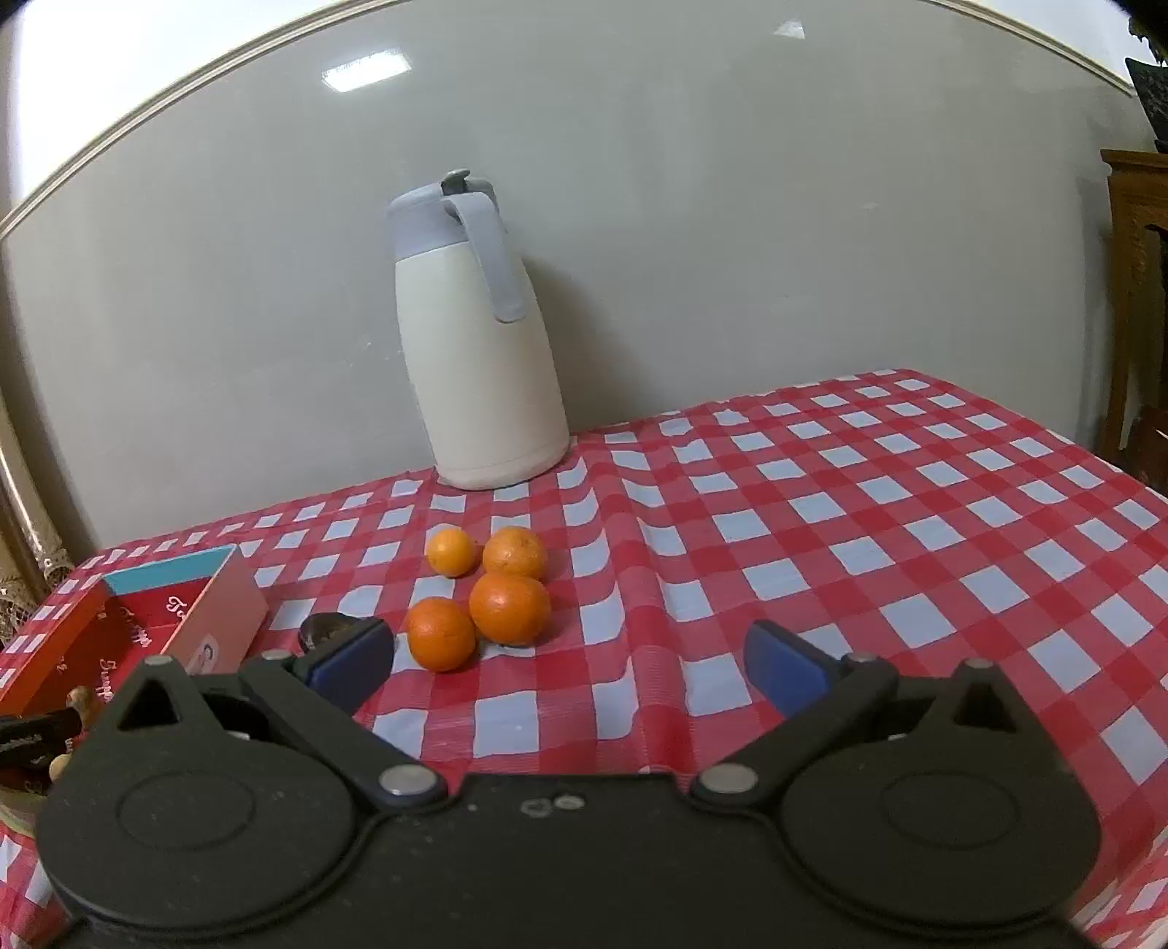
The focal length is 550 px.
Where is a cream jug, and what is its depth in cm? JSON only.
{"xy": [477, 344], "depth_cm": 41.8}
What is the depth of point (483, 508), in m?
0.440
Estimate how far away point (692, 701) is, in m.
0.223
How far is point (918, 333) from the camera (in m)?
0.570
